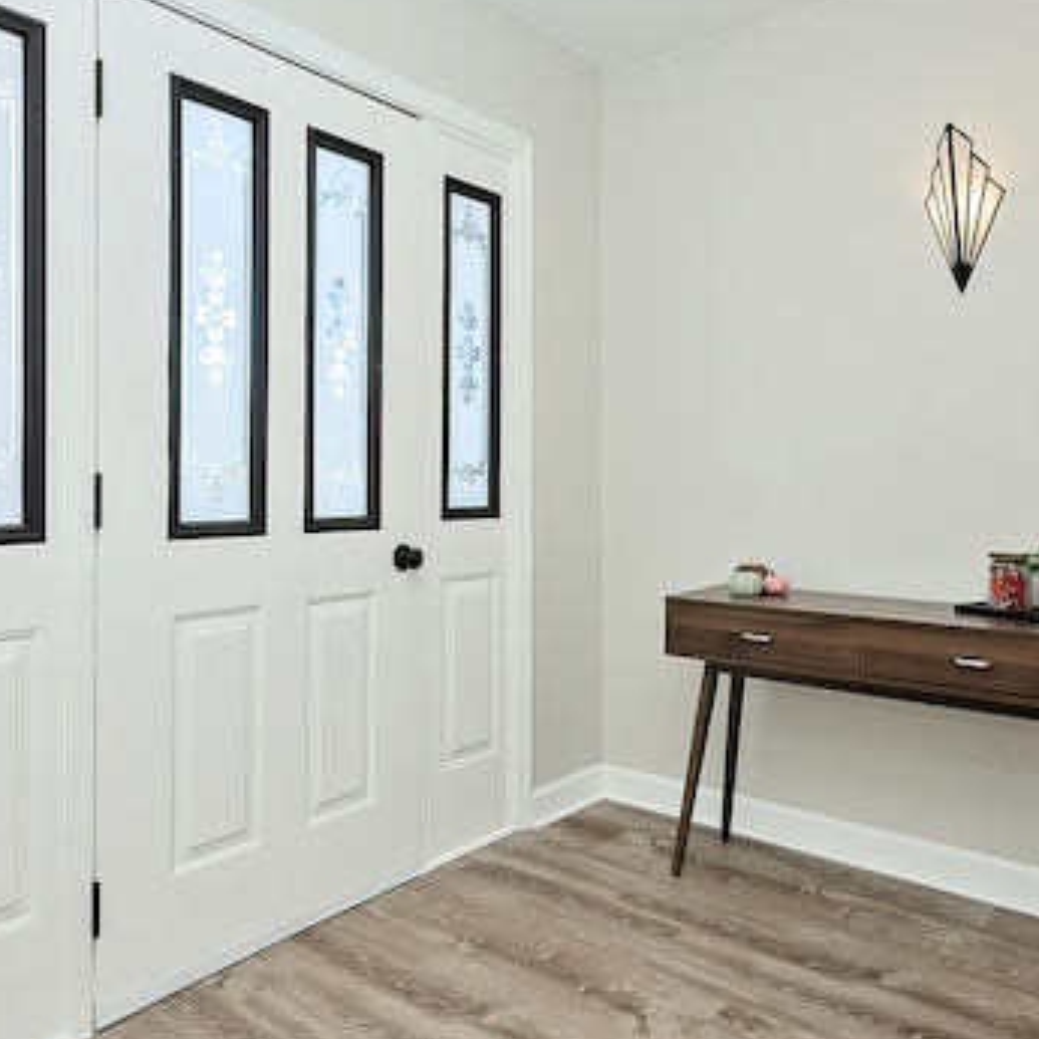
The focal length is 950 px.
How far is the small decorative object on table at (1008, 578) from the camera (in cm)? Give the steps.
Endpoints: (1008, 552), (1008, 612)
Actual size ~ 15.7 cm
Size in the image = 612 - 552 = 60 px
Depth = focal length * actual size / size in the image = 950 * 15.7 / 60 = 248.6 cm
